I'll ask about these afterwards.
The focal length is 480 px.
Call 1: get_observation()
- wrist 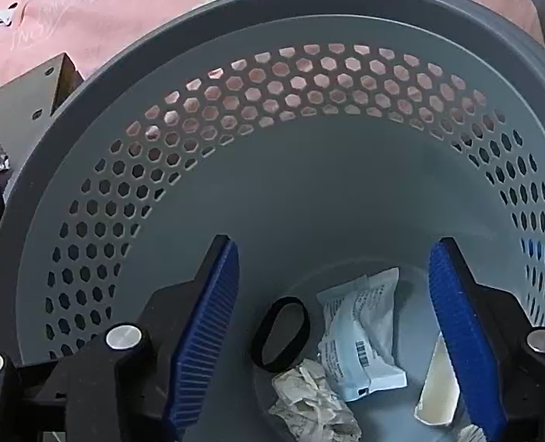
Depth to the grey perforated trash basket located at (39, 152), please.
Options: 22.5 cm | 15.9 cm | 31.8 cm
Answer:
22.5 cm
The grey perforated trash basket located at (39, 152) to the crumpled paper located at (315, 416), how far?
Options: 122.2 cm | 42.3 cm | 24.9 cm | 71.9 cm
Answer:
24.9 cm
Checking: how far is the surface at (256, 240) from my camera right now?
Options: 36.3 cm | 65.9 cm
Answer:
36.3 cm
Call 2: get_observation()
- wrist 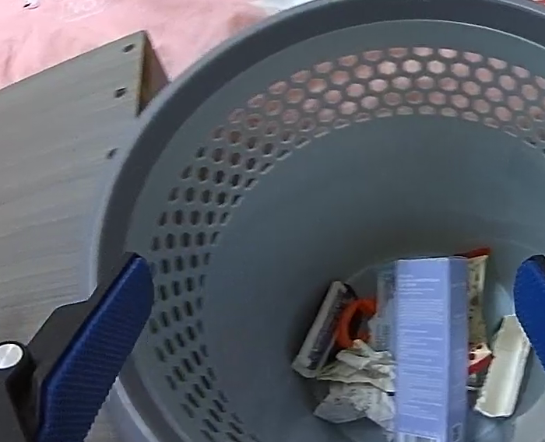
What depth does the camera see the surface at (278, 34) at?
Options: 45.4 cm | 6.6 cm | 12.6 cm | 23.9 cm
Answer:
23.9 cm
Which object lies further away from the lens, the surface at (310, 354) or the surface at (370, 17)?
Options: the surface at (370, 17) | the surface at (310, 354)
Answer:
the surface at (310, 354)
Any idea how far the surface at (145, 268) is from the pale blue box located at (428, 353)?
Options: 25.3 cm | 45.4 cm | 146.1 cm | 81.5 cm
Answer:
25.3 cm
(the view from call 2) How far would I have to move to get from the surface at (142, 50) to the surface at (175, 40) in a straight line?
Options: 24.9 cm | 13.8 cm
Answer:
13.8 cm
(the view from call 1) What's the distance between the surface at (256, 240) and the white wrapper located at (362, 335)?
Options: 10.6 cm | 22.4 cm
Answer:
10.6 cm
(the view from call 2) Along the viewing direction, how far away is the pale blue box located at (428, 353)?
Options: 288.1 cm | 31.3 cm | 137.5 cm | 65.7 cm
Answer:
31.3 cm
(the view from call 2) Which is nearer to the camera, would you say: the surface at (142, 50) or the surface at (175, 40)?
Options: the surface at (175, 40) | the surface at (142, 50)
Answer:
the surface at (142, 50)
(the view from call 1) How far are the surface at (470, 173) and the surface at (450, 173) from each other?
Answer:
1.8 cm.
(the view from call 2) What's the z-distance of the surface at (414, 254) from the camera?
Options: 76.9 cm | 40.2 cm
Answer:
40.2 cm
